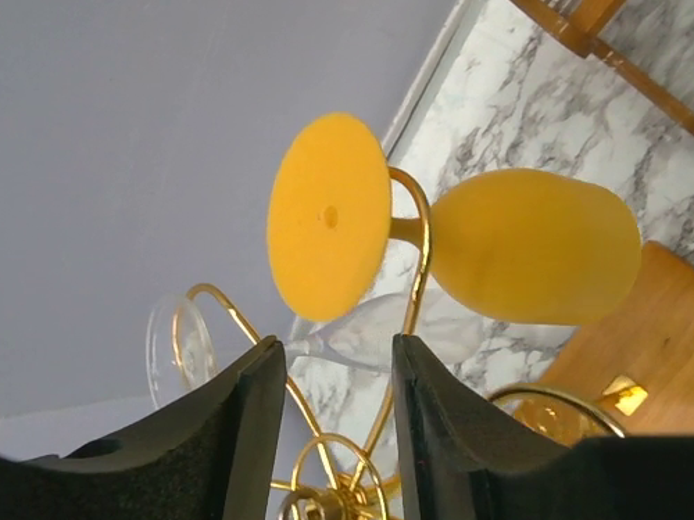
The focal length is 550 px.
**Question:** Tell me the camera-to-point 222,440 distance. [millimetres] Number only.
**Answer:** 84

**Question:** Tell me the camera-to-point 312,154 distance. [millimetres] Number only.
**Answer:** 210

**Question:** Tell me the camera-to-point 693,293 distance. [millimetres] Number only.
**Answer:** 379

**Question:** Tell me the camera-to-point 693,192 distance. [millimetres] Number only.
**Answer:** 400

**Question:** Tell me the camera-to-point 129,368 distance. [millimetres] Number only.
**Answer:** 674

